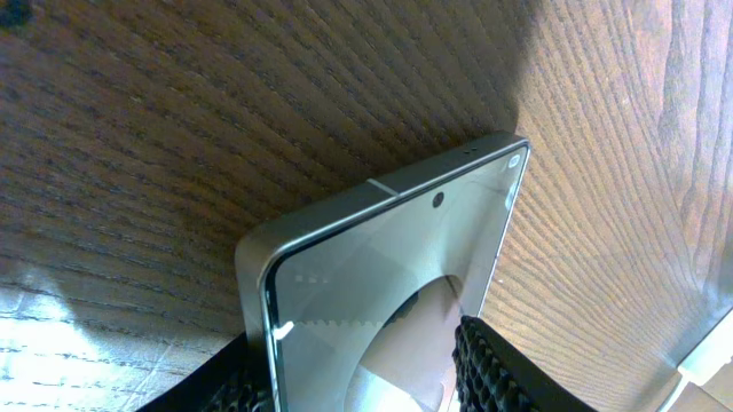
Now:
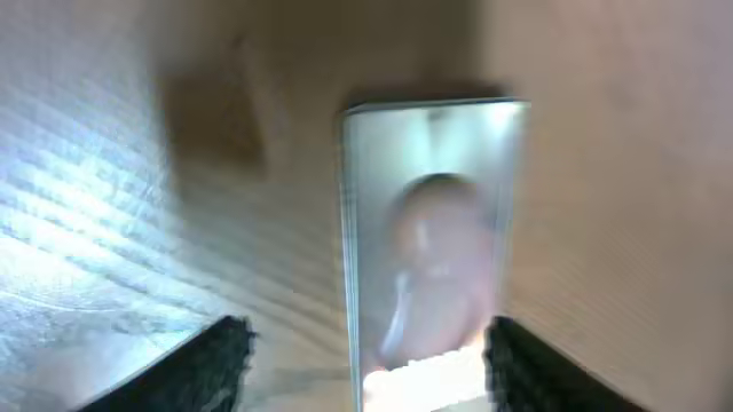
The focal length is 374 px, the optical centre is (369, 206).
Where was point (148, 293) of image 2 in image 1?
out of view
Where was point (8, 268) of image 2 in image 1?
out of view
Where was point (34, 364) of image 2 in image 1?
out of view
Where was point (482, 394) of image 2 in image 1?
out of view
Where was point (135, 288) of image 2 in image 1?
out of view
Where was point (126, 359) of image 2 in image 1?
out of view
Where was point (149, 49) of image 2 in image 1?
out of view
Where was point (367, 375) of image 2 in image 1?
out of view
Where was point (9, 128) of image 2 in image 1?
out of view
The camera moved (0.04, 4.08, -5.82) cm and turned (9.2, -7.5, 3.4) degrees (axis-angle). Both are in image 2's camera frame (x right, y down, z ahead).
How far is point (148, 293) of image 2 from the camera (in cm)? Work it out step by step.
Same point in image 1: out of view, so can't triangulate
Depth ≈ 12.9 cm
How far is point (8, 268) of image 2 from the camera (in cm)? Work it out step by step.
Same point in image 1: out of view, so can't triangulate
Depth ≈ 11.0 cm
